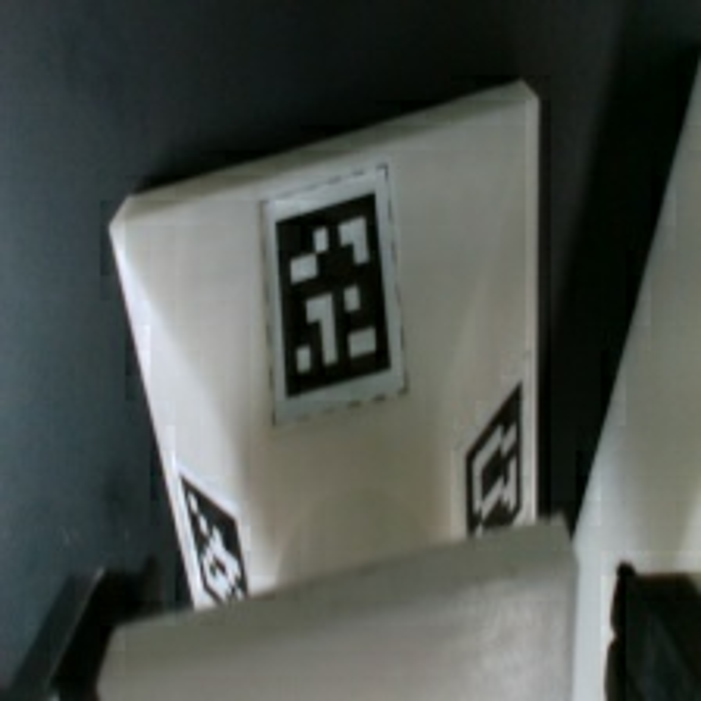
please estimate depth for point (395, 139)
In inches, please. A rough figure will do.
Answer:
4 in.
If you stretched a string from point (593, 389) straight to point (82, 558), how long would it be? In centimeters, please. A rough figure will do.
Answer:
14 cm.
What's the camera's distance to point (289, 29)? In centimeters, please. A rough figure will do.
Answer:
10 cm.
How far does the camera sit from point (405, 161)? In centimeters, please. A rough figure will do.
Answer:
10 cm.
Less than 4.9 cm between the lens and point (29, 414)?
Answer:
No.
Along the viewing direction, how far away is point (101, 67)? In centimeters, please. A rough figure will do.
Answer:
10 cm.
